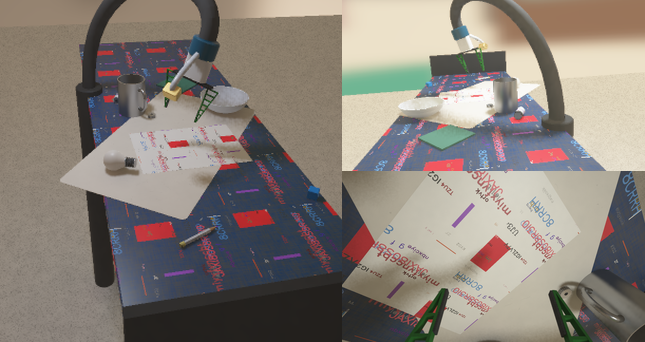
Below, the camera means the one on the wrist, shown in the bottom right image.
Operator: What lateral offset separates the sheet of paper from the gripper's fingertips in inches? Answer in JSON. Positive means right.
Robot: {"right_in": -1.8}
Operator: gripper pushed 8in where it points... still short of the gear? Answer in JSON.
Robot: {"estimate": false}
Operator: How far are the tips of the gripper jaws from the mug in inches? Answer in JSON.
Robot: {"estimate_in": 8.8}
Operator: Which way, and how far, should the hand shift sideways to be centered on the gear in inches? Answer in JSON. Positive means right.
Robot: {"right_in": 5.3}
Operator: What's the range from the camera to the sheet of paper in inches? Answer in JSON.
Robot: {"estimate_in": 8.3}
